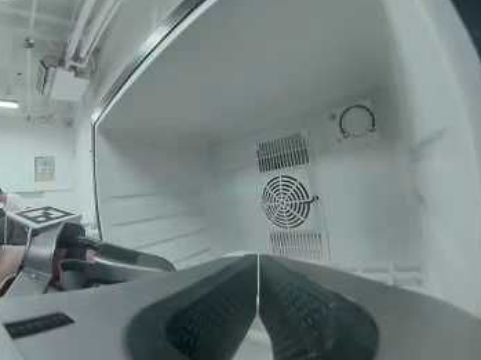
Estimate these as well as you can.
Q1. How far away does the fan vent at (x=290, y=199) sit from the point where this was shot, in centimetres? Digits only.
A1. 29.4

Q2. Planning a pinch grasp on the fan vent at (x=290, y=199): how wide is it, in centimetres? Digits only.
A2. 8.2

